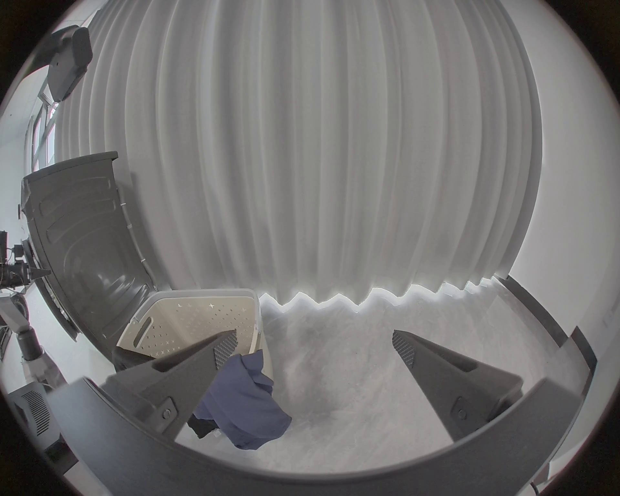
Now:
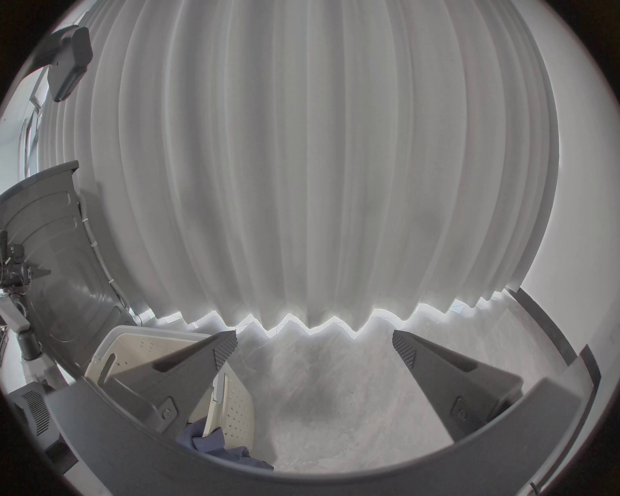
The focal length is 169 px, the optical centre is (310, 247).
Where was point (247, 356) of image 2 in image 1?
[264, 326]
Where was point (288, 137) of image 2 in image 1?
[305, 145]
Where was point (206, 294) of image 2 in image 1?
[227, 276]
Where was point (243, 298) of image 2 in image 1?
[261, 277]
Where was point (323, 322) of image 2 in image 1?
[329, 298]
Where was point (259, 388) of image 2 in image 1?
[276, 351]
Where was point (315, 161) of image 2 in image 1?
[326, 164]
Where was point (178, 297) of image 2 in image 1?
[201, 277]
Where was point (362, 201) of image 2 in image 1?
[360, 194]
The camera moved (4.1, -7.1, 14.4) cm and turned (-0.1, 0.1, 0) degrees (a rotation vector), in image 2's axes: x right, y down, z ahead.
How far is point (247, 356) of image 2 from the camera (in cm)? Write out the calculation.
Match in image 1: (264, 326)
Lens distortion: too large to triangulate
Estimated depth ~ 59.0 cm
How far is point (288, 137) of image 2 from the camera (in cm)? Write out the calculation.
Match in image 1: (305, 145)
Lens distortion: too large to triangulate
Estimated depth ~ 40.5 cm
